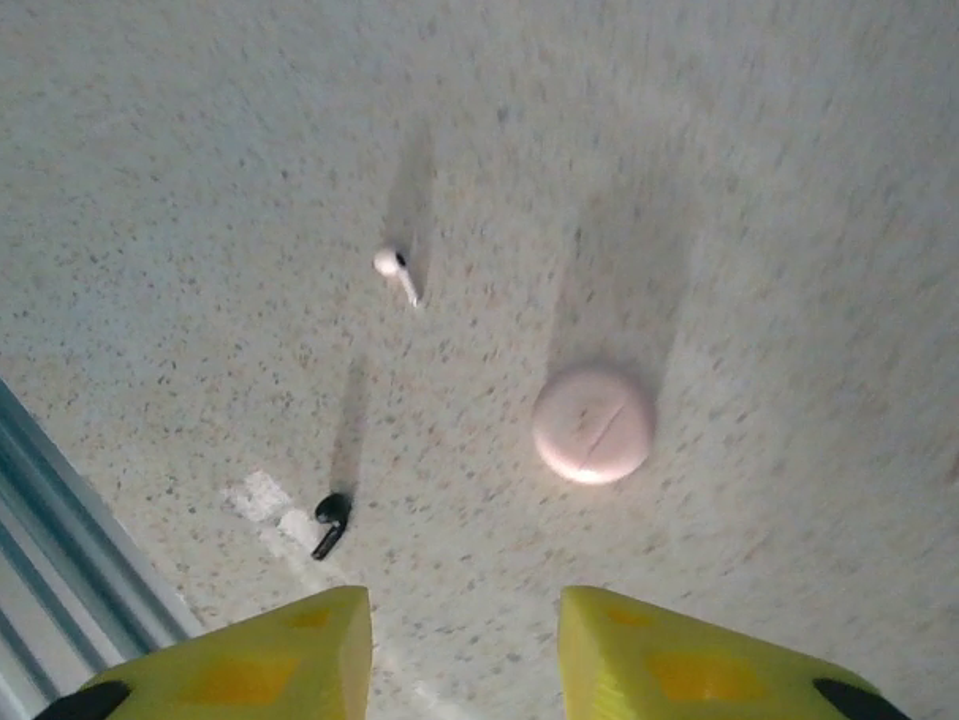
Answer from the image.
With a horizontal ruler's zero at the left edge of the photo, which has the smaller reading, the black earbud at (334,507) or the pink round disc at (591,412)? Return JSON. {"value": "the black earbud"}
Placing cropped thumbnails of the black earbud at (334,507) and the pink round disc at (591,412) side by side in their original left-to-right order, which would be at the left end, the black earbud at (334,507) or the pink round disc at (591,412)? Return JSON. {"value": "the black earbud"}
